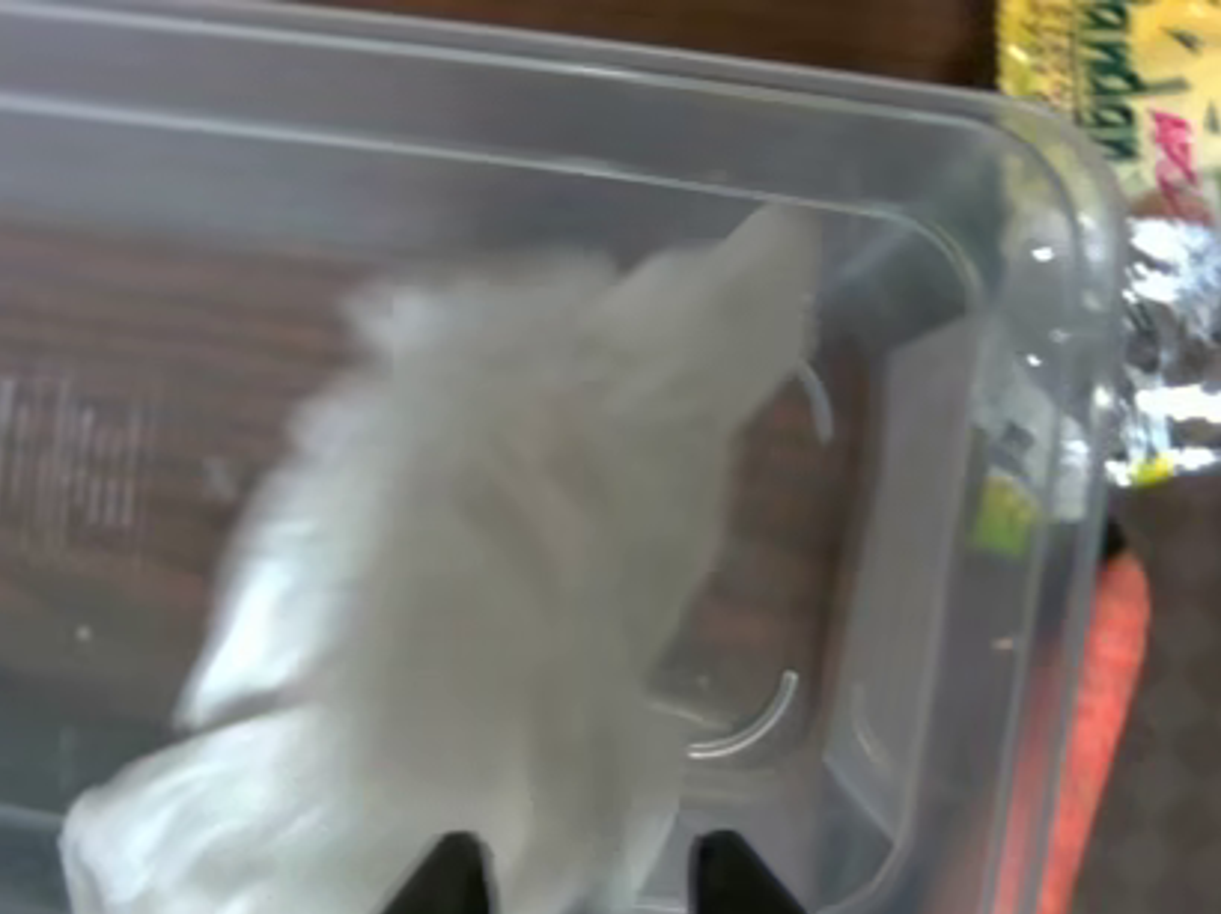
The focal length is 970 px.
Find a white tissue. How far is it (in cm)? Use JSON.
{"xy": [480, 534], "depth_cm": 21.4}
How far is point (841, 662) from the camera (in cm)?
22.2
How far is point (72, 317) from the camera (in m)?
0.230
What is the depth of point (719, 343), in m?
0.212
